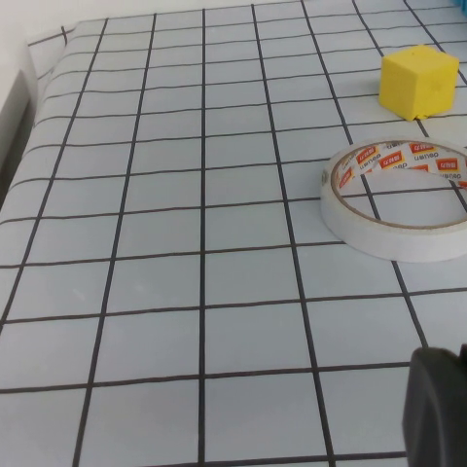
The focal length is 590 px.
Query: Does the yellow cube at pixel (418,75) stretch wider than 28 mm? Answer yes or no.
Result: Yes
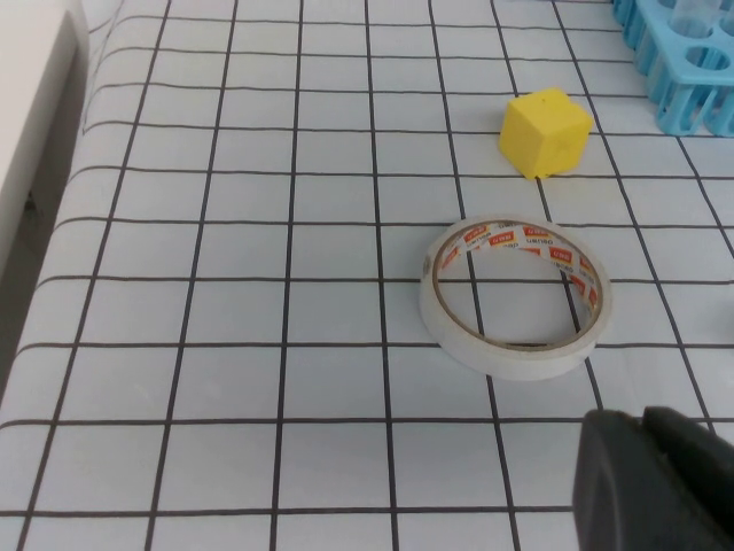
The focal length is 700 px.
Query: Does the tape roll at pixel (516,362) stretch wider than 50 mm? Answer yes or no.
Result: Yes
